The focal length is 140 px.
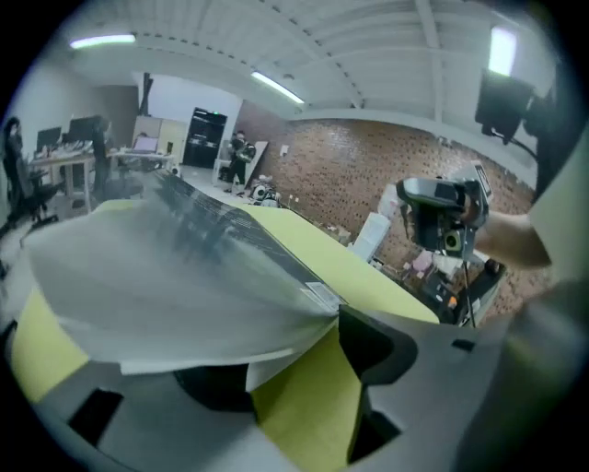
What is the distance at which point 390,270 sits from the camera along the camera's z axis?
80.48 inches

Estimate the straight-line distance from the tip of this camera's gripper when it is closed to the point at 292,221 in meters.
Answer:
0.37

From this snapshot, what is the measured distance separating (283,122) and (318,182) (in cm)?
264.3

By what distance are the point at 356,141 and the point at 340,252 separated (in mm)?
2884

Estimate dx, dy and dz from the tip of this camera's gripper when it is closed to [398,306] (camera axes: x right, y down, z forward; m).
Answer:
(0.200, 0.090, 0.126)

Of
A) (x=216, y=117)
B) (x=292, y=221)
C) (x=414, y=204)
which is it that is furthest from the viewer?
(x=216, y=117)

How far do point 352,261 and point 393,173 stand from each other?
2.40 meters

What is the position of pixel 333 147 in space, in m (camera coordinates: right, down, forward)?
(0.760, -1.917, 2.643)

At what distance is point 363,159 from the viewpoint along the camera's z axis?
225.0cm

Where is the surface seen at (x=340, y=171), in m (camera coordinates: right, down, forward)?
(0.863, -1.338, 2.588)

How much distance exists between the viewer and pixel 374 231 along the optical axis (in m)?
1.95

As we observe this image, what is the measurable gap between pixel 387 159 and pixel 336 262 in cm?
256.5

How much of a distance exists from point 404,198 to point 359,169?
269.1cm

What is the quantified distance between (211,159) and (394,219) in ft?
28.38

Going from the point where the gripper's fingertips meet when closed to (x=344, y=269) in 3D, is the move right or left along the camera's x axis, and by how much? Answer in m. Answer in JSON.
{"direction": "right", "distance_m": 0.097}

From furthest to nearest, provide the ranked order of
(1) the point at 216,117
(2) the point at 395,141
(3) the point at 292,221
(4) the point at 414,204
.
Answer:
(1) the point at 216,117, (2) the point at 395,141, (3) the point at 292,221, (4) the point at 414,204

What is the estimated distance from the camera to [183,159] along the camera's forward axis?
18.002 ft

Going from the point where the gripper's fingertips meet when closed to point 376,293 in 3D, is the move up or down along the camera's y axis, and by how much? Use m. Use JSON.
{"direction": "down", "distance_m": 0.063}

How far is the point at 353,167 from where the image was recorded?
7.850ft

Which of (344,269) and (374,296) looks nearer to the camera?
(374,296)

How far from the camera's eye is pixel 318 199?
302.5 centimetres

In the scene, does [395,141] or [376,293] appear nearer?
[376,293]

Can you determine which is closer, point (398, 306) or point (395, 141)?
point (398, 306)

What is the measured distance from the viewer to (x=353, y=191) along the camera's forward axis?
2.45 m

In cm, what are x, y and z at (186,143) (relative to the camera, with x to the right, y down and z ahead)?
(-574.7, -484.6, 521.6)

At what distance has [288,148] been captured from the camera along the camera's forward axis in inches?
140.78

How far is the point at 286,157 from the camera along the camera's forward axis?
3.65 m
